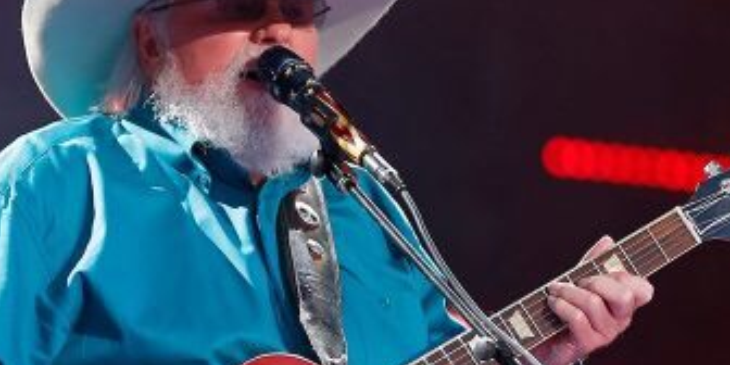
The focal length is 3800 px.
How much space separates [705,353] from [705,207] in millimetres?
5603

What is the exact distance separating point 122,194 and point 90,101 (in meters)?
0.97

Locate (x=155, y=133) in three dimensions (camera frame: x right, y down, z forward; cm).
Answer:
(-35, -8, 630)

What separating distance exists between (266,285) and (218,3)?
586 mm

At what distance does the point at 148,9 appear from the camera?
21.6ft

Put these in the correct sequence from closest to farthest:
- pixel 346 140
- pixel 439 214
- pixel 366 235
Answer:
pixel 346 140
pixel 366 235
pixel 439 214

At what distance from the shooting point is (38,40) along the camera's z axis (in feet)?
21.9

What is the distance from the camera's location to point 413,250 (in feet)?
17.4

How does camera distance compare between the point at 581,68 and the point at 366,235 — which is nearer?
the point at 366,235

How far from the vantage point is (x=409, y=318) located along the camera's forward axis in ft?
20.9

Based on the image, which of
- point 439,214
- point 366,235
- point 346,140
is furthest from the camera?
point 439,214

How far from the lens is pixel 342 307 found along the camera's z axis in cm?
611

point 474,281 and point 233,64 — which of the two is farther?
point 474,281

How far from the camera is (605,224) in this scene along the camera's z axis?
11612 millimetres

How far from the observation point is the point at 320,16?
263 inches

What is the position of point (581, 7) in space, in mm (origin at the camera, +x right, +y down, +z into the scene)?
(653, -528, 11481)

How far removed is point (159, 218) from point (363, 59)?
4703 mm

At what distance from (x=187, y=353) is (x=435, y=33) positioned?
17.3 feet

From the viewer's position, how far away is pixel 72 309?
224 inches

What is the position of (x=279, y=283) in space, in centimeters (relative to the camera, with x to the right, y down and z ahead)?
(-14, 16, 601)

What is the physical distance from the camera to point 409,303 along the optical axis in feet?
21.1

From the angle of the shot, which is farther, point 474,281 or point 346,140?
point 474,281

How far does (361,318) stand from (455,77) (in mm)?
4838
